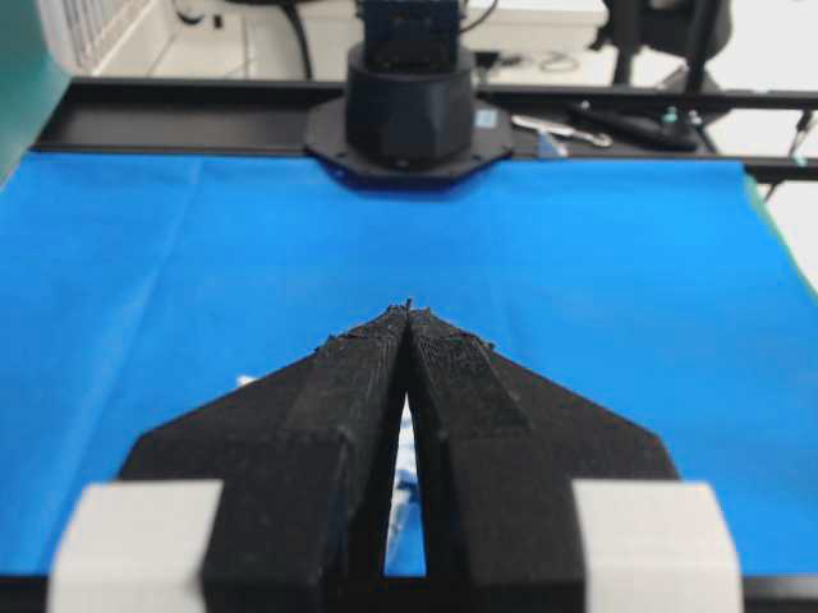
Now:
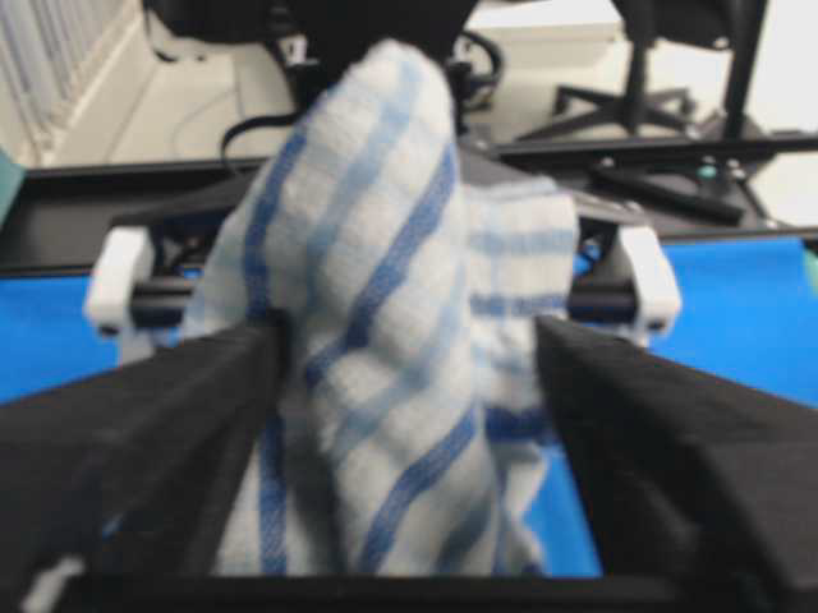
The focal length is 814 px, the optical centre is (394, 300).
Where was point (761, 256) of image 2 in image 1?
[707, 174]
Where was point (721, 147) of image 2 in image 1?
[683, 98]
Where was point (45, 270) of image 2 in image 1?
[93, 149]
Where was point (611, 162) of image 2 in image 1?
[588, 105]
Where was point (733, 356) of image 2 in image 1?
[676, 239]
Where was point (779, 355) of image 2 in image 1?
[714, 240]
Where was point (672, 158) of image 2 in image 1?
[641, 106]
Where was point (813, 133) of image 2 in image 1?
[762, 93]
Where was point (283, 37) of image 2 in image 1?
[300, 2]
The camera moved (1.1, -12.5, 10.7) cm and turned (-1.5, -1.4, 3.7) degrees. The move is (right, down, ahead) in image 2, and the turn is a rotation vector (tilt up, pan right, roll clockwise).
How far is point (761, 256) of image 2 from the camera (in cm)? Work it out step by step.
In image 1: (707, 174)
Lens distortion: small
With the camera's turn undone = (707, 174) rotated by (1.5, 1.4, -3.7) degrees = (722, 130)
Shift in y = 130 - 256 = -126 px
Pixels from centre = 130 - 300 = -170 px
Depth = (focal length * move down - pixels from centre * move ahead) / shift = (814 * (-12.5) - (-170) * 10.7) / (-126) = (-10175 - (-1819)) / (-126) = -8356 / (-126) = 66.3 cm
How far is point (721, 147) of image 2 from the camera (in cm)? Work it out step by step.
In image 1: (683, 98)
Lens distortion: small
With the camera's turn undone = (683, 98) rotated by (1.5, 1.4, -3.7) degrees = (693, 54)
Shift in y = 54 - 147 = -93 px
Pixels from centre = 54 - 300 = -246 px
Depth = (focal length * move down - pixels from centre * move ahead) / shift = (814 * (-12.5) - (-246) * 10.7) / (-93) = (-10175 - (-2632.2)) / (-93) = -7542.8 / (-93) = 81.1 cm
